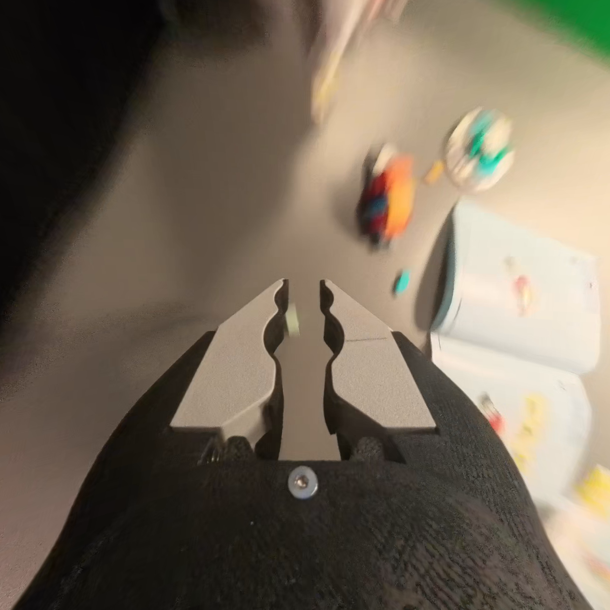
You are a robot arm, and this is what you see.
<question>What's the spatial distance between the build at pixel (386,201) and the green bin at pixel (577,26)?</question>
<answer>12.0 inches</answer>
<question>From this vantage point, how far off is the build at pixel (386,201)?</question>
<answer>7.7 inches</answer>
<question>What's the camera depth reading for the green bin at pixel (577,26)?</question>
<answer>10.2 inches</answer>
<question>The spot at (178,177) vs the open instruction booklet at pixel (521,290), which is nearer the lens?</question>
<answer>The spot at (178,177)</answer>
